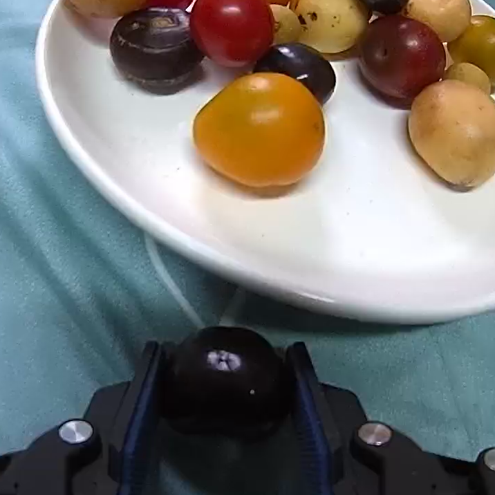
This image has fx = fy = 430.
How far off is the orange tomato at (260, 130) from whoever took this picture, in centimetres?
It's about 12.3 centimetres away.
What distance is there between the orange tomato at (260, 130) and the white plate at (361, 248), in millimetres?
Around 54 millimetres, point to point.
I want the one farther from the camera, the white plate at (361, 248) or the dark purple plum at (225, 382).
The white plate, by depth.
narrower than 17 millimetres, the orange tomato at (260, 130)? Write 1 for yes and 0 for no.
0
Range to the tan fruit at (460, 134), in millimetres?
139 millimetres, roughly.
